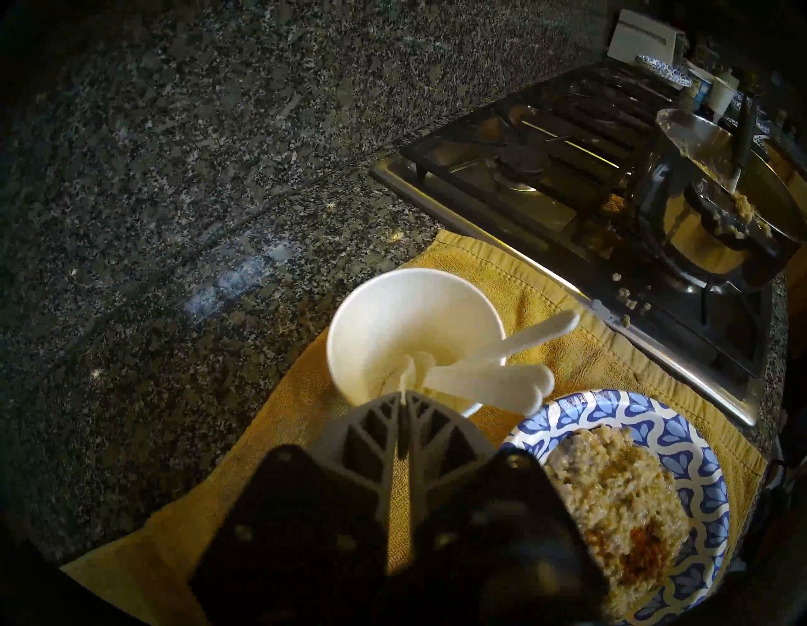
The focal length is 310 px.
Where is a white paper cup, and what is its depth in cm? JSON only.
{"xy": [413, 309], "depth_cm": 18.1}
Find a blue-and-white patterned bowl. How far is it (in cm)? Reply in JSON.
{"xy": [659, 429], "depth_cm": 18.5}
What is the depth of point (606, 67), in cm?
65.9
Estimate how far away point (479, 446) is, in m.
0.084
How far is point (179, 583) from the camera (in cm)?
16.1
